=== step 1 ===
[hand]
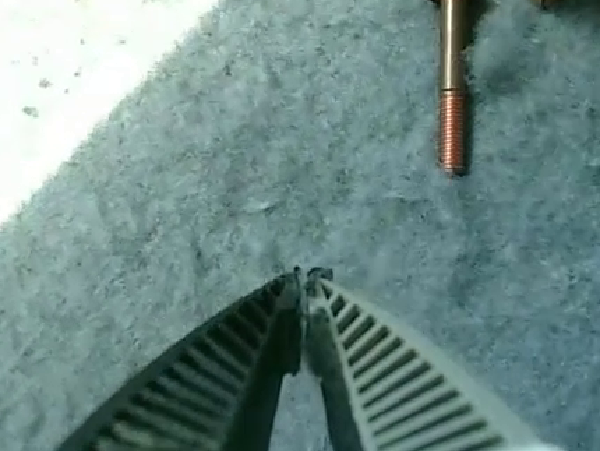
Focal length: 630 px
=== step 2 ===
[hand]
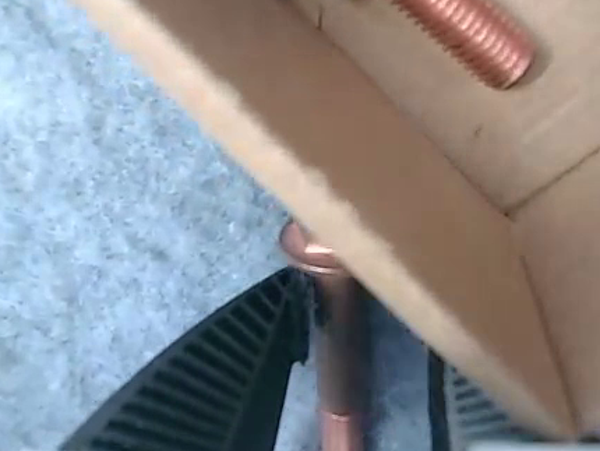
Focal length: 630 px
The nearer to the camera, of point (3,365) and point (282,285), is point (282,285).
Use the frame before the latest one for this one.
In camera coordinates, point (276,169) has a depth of 10 inches.
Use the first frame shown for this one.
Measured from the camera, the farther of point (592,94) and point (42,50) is point (42,50).
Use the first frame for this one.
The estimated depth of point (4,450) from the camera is 10 inches.
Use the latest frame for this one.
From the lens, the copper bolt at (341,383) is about 5 inches away.
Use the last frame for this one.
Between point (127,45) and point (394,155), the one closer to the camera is point (127,45).
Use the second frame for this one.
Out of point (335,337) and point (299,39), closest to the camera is point (299,39).
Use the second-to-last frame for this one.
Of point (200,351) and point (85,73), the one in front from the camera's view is point (200,351).
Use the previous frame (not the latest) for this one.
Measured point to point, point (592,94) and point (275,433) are 7 inches apart.
